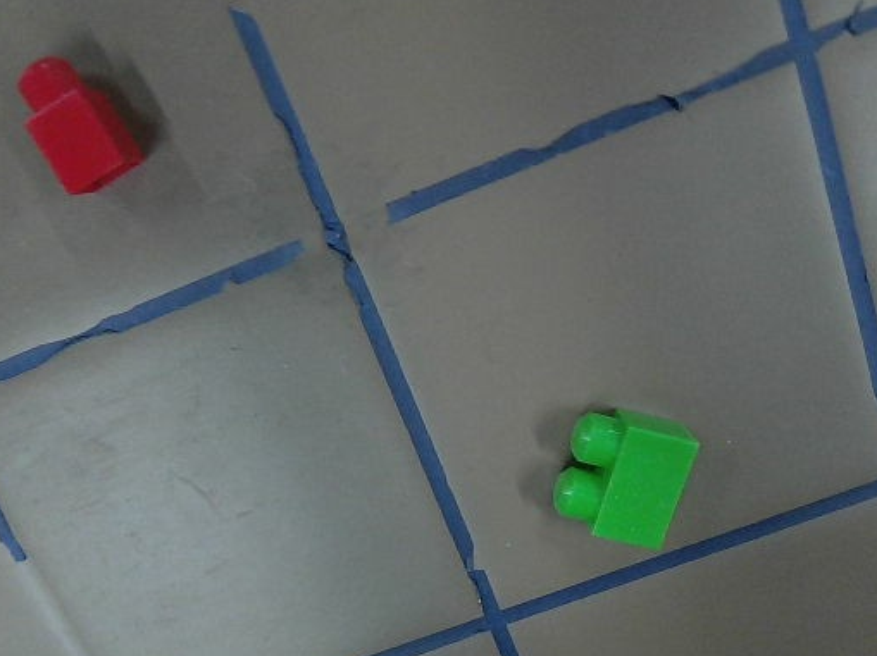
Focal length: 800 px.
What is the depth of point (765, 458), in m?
0.436
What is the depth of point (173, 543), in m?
0.456
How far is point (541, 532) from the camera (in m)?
0.452
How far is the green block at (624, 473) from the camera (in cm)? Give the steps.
Physical size ≈ 6.6 cm
Endpoints: (603, 536), (644, 415)
Apparent size = √((644 - 603)² + (536 - 415)²) = 128 px
Depth = focal length · physical size / apparent size = 800 · 6.6 / 128 = 41.2 cm
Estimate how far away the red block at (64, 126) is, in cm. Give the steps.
Physical size ≈ 3.6 cm
Endpoints: (38, 143), (107, 100)
Apparent size = √((107 - 38)² + (143 - 100)²) = 81 px
Depth = focal length · physical size / apparent size = 800 · 3.6 / 81 = 35.6 cm
